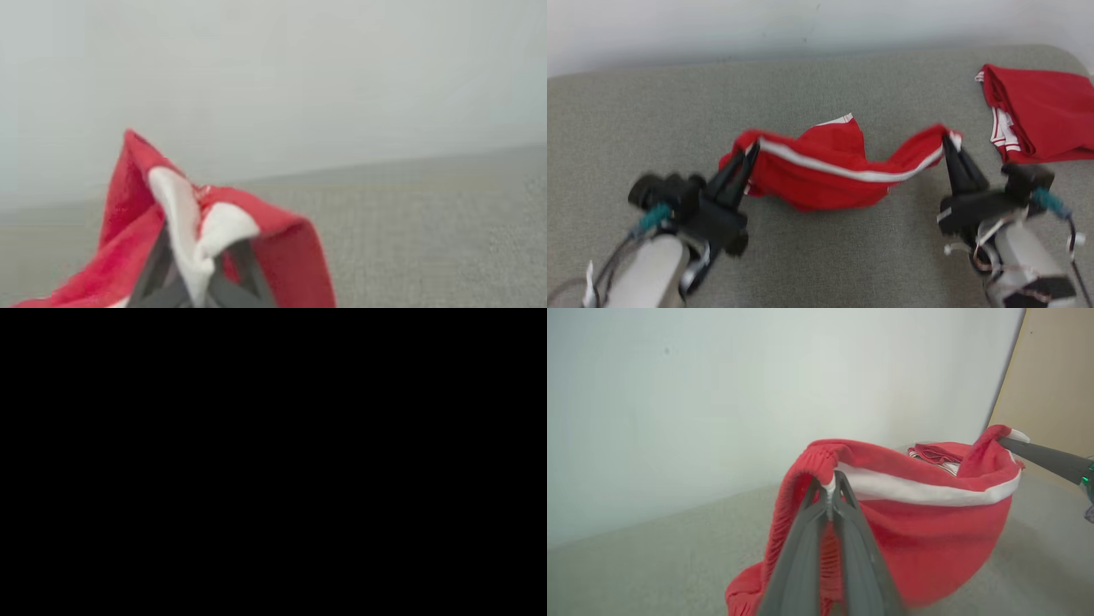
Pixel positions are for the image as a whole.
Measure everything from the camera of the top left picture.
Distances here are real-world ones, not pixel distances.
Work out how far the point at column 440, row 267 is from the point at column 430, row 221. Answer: 47 mm
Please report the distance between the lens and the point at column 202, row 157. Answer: 592 mm
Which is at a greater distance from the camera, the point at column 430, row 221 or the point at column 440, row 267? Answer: The point at column 430, row 221
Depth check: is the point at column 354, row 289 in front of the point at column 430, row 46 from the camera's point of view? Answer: Yes
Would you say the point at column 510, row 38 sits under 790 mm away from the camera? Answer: Yes
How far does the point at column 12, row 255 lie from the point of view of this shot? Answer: 363 mm
